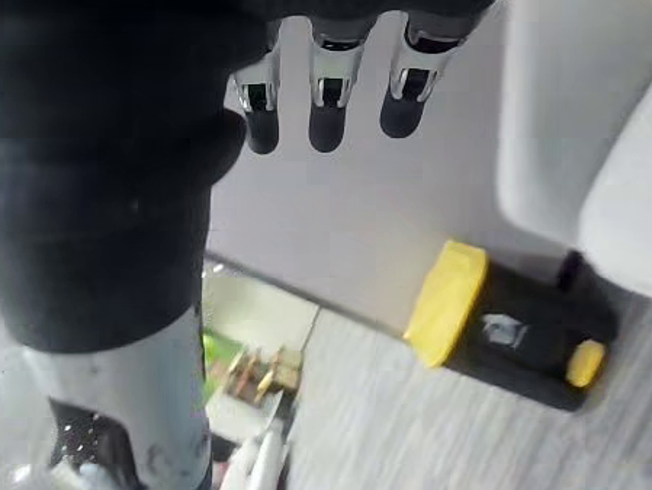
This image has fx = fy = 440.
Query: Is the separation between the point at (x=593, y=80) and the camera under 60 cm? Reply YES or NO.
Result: NO
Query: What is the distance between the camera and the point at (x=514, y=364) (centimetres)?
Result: Roughly 120.3 cm.
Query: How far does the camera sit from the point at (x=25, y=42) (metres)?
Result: Close to 0.035 m.
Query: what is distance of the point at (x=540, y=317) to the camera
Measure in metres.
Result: The camera is 1.189 m from the point at (x=540, y=317).
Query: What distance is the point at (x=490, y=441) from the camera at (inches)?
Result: I'd say 63.5 in.
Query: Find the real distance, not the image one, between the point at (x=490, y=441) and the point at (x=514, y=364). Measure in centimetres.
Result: It's about 55.5 cm.
